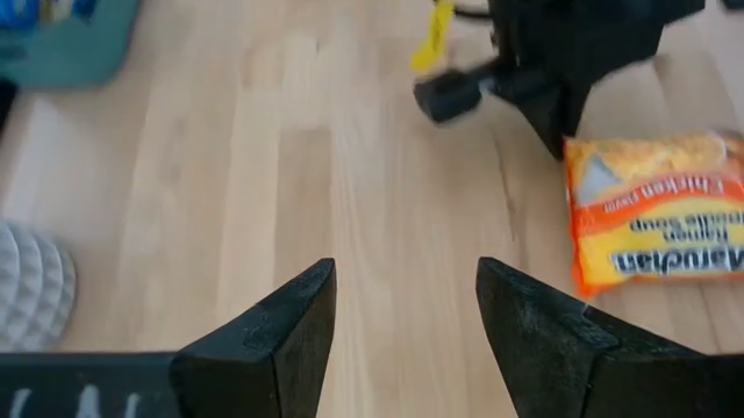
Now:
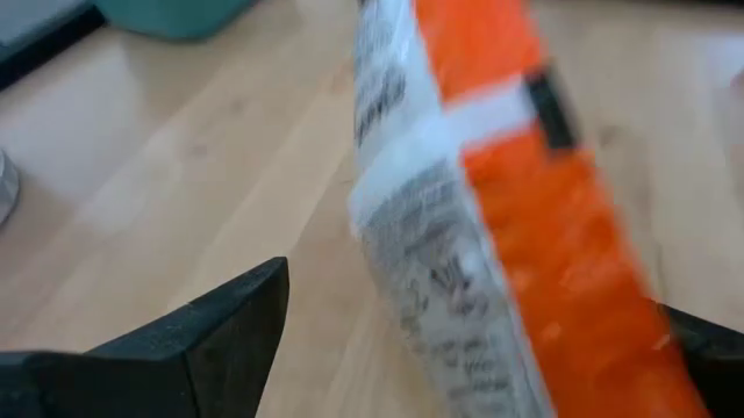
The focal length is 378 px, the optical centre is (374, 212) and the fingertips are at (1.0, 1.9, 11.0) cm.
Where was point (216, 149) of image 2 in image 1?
[186, 166]
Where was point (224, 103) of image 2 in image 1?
[170, 123]
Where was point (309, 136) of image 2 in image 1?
[247, 129]
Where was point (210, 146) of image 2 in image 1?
[181, 167]
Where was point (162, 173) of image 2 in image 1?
[158, 202]
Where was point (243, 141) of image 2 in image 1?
[202, 152]
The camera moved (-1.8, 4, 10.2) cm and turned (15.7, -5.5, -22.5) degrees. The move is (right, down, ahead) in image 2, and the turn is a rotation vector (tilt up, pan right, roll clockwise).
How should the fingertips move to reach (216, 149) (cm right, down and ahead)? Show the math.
Match in image 1: (186, 166)
Lens distortion: small
With the camera's turn undone = (186, 166) rotated by (-15.7, 5.5, 22.5) degrees = (242, 209)
Disparity in y = 209 - 149 = 60 px
Pixels from centre = 209 - 212 = -3 px
Depth = (focal length * move down - pixels from centre * move ahead) / disparity = (378 * 4 - (-3) * 10.2) / 60 = (1512 - (-30.6)) / 60 = 1542.6 / 60 = 25.7 cm
Right of the camera = (x - centre x) * depth / focal length = (216 - 374) * 25.7 / 378 = -10.7 cm
Down from the camera = (y - centre y) * depth / focal length = (149 - 212) * 25.7 / 378 = -4.3 cm
From the fingertips = (right, down, depth) - fingertips = (-10.7, -4.3, 25.7) - (1.0, 1.9, 11.0) = (-11.7, -6.2, 14.7) cm
Would closing now pinch that exact spot? no
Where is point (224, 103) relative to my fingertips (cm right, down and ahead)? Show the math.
Match in image 1: (170, 123)
Lens distortion: small
With the camera's turn undone = (170, 123) rotated by (-15.7, 5.5, 22.5) degrees = (248, 169)
Disparity in y = 169 - 103 = 66 px
Pixels from centre = 169 - 212 = -43 px
Depth = (focal length * move down - pixels from centre * move ahead) / disparity = (378 * 4 - (-43) * 10.2) / 66 = (1512 - (-438.6)) / 66 = 1950.6 / 66 = 29.6 cm
Right of the camera = (x - centre x) * depth / focal length = (224 - 374) * 29.6 / 378 = -11.7 cm
Down from the camera = (y - centre y) * depth / focal length = (103 - 212) * 29.6 / 378 = -8.5 cm
From the fingertips = (right, down, depth) - fingertips = (-11.7, -8.5, 29.6) - (1.0, 1.9, 11.0) = (-12.7, -10.4, 18.6) cm
Would closing now pinch that exact spot? no
